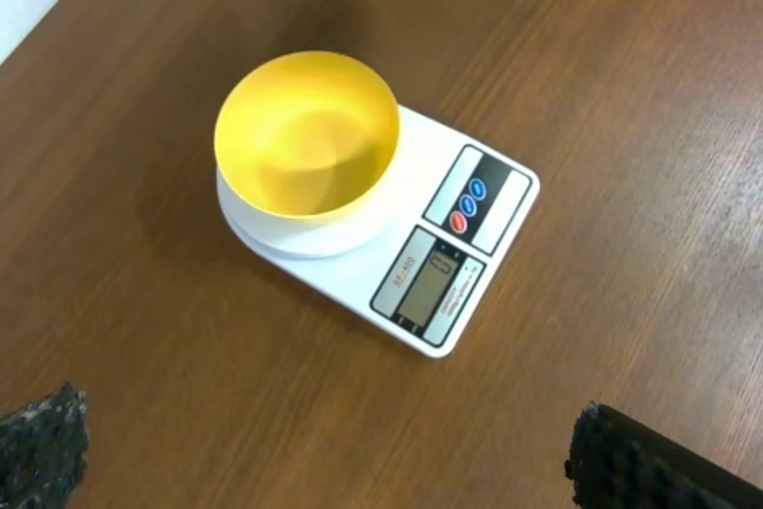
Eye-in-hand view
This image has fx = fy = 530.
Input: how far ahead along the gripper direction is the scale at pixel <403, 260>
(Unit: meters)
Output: 0.249 meters
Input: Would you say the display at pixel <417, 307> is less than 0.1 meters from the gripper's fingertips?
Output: no
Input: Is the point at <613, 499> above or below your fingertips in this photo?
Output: below
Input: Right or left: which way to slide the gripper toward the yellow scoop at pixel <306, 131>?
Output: left
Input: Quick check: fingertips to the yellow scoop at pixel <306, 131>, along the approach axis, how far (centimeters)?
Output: 30.5 centimeters
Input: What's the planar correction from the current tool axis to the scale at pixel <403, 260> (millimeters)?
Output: 46 millimeters right and 98 millimeters down
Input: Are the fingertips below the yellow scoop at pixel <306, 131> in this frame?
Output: yes
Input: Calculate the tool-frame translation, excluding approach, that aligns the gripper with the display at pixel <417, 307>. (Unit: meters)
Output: 0.055 meters right and 0.122 meters down
